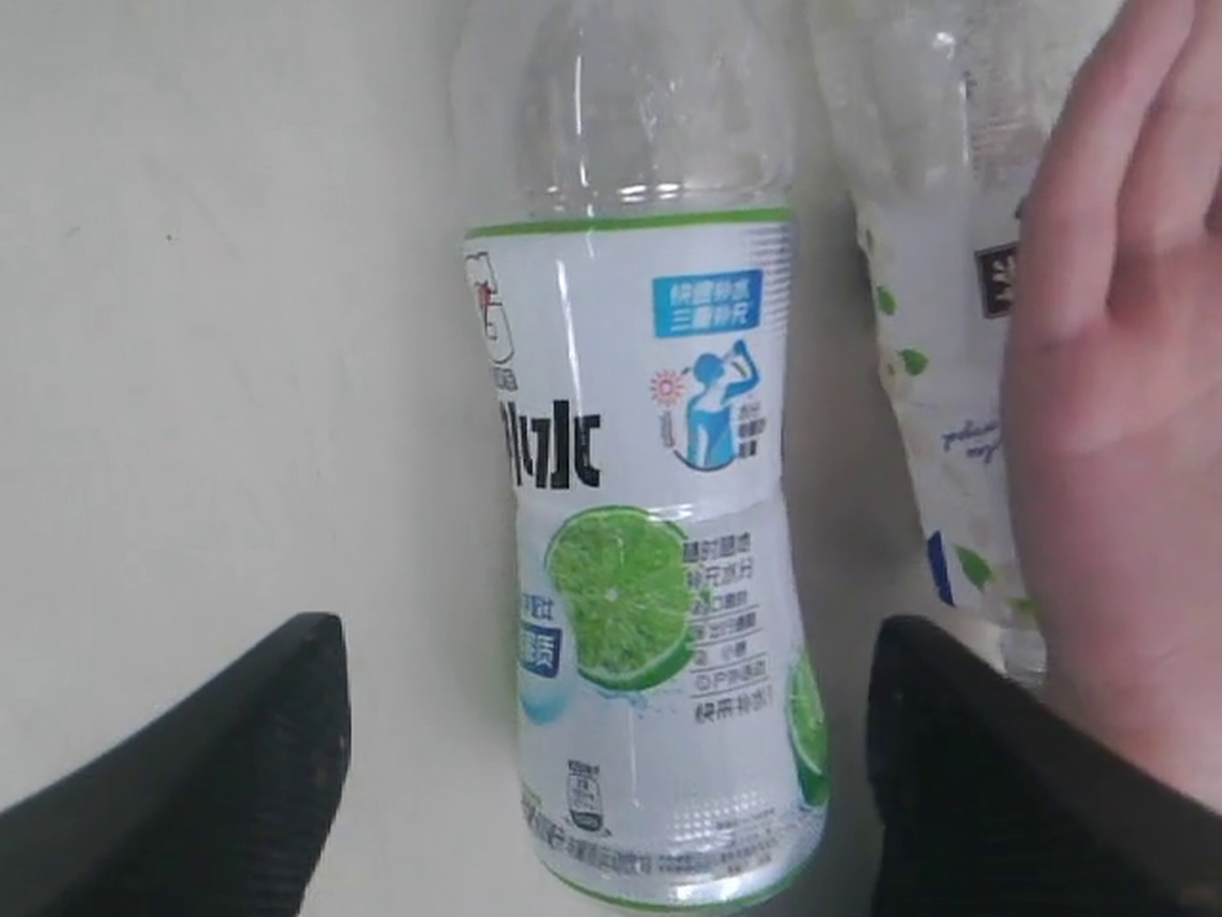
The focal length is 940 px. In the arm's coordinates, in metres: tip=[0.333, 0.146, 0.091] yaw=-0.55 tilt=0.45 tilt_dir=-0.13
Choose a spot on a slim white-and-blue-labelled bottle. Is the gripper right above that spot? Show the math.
Slim white-and-blue-labelled bottle: pixel (625, 144)
Going straight down, the gripper lands at: (414, 484)
Gap right in the image ~ 0.026 m
Gap up in the image ~ 0.074 m
Image right, in the arm's axes = (cos(yaw), sin(yaw)) = (cos(-0.55), sin(-0.55)) = (0.853, -0.523)
Image up, in the arm's axes = (-sin(yaw), cos(yaw)) = (0.523, 0.853)
Move = gap right * image right + gap up * image up = 0.026 * (0.853, -0.523) + 0.074 * (0.523, 0.853) = (0.061, 0.050) m
Goal = tip + move = (0.333, 0.146) + (0.061, 0.050) = (0.394, 0.196) m
Distance to move = sqrt(0.061**2 + 0.050**2) = 0.079 m
Lined up (within 0.02 m)? 0.079 >= 0.02, so no
